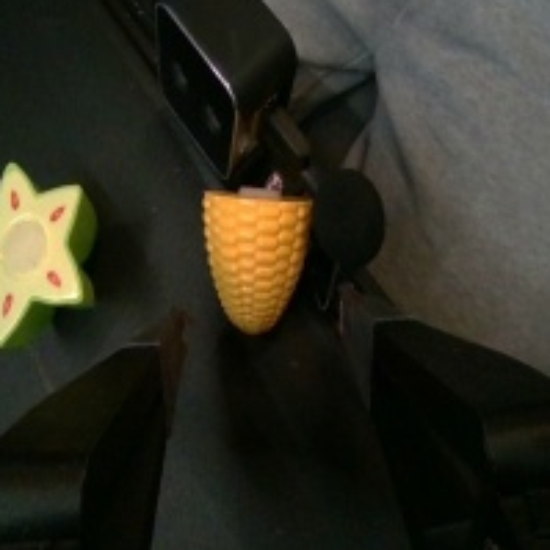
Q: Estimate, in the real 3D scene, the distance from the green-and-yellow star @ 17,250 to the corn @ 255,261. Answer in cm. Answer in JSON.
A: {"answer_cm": 8.8}
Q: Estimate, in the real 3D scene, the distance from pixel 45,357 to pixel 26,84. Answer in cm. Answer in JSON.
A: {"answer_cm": 9.5}
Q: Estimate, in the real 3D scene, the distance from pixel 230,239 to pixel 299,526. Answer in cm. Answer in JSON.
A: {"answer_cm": 8.8}
